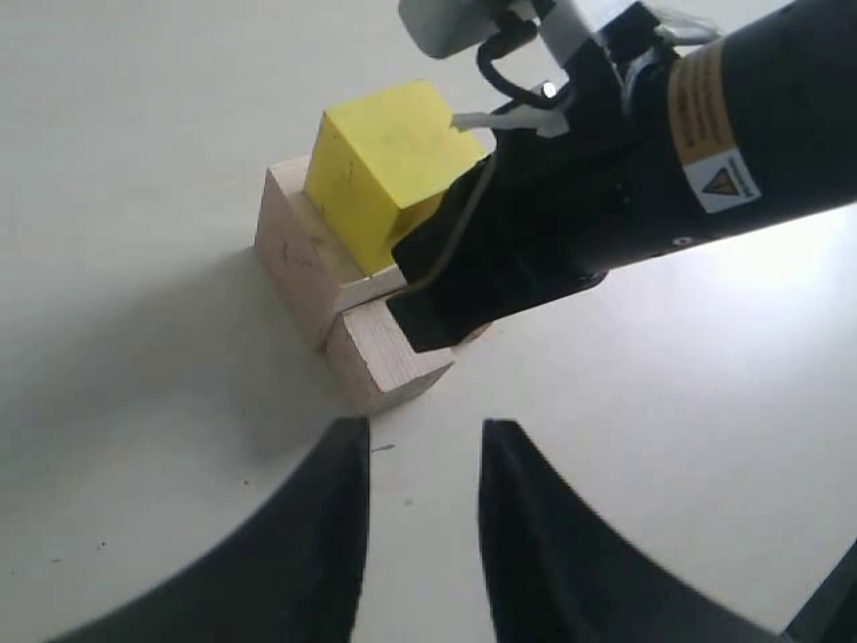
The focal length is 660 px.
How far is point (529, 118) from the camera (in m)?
0.212
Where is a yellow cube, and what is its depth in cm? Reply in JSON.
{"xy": [388, 154], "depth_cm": 29.7}
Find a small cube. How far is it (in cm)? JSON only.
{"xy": [382, 374], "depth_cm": 34.9}
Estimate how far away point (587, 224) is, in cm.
21.4
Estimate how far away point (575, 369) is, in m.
0.448
